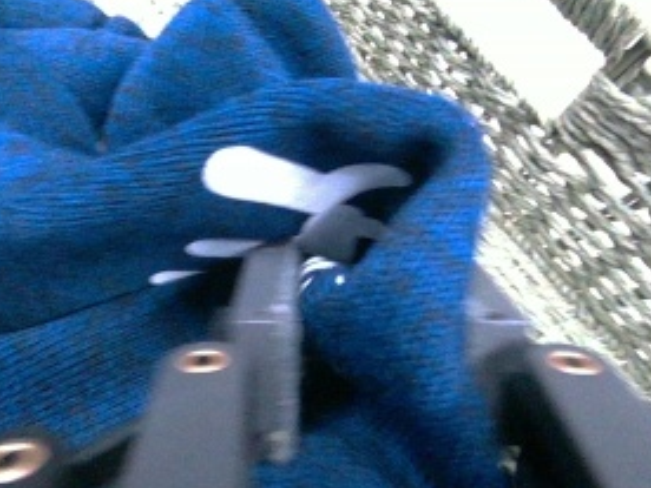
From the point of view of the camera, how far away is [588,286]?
0.651 feet

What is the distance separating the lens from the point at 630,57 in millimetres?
124

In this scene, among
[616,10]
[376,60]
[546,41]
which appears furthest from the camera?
[546,41]

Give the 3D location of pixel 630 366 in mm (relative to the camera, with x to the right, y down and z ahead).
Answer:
(121, 49, 204)

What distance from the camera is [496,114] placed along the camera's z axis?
0.592 ft

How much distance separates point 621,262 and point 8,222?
18.0cm

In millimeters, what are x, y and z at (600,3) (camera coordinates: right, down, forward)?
(64, -57, 122)

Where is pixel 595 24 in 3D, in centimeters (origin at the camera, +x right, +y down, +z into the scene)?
(6.5, -5.3, 12.5)

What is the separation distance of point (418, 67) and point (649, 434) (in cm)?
17.1

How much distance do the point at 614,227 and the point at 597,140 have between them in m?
0.034

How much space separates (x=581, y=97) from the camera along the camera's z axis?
0.143 meters

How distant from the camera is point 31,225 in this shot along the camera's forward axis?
0.082 m

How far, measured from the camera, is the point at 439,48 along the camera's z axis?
7.33 inches

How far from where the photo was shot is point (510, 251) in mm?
217

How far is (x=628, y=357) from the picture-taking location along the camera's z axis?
0.203 m

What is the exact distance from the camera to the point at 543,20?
0.262 meters

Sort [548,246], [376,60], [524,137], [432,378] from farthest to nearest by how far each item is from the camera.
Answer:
[376,60], [548,246], [524,137], [432,378]

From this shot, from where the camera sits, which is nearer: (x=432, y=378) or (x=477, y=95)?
(x=432, y=378)

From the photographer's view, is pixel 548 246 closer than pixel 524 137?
No

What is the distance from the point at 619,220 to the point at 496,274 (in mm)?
58

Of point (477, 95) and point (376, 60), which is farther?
point (376, 60)

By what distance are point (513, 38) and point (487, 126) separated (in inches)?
3.83

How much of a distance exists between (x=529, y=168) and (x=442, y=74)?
0.048 meters
